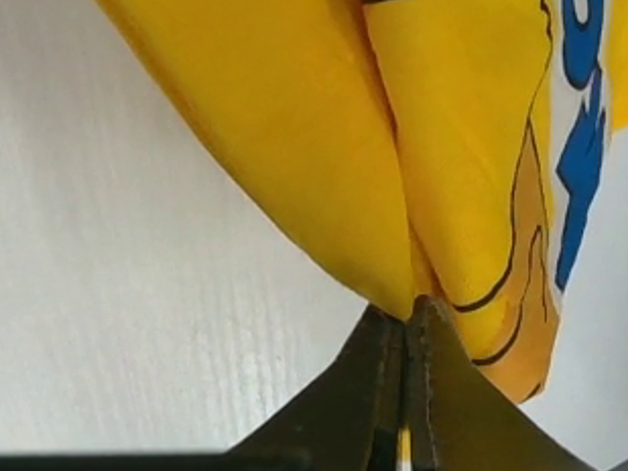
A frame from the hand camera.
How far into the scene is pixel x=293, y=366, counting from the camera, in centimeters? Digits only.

26

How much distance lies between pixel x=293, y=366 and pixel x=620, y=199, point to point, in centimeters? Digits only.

15

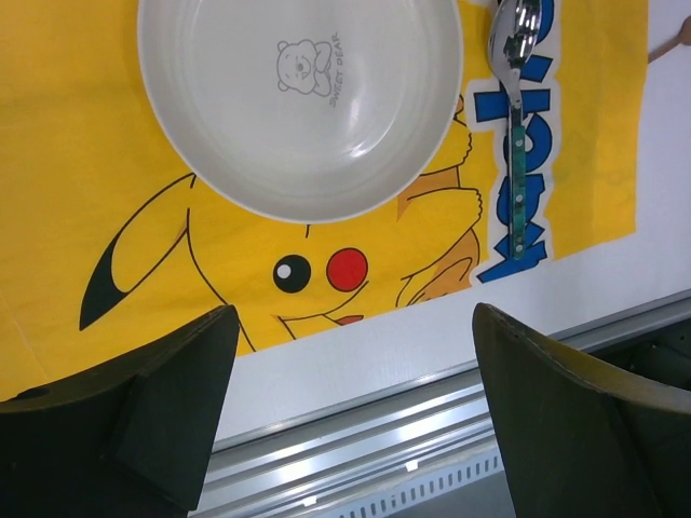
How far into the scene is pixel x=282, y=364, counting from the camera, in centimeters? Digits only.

35

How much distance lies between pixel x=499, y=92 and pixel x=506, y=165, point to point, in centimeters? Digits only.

6

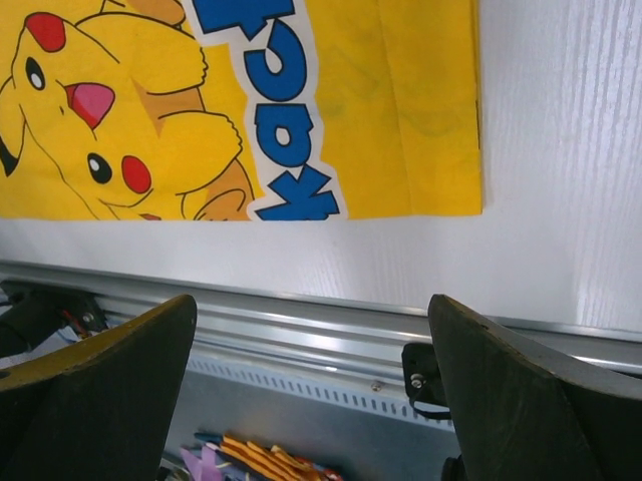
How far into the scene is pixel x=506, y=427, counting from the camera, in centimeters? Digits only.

9

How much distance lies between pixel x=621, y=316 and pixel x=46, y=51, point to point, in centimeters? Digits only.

46

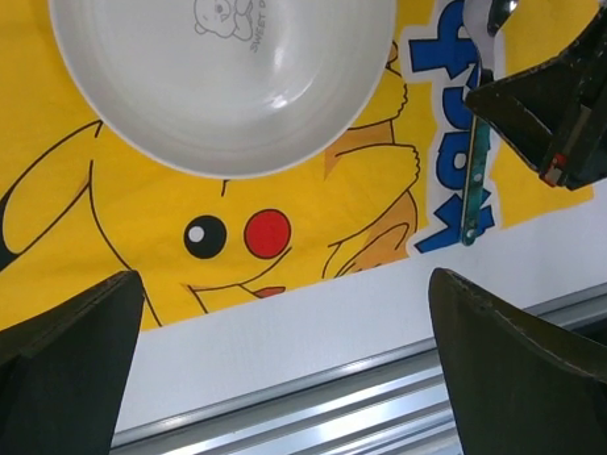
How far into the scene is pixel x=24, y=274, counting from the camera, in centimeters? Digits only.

31

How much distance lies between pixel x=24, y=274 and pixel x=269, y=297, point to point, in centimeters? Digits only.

16

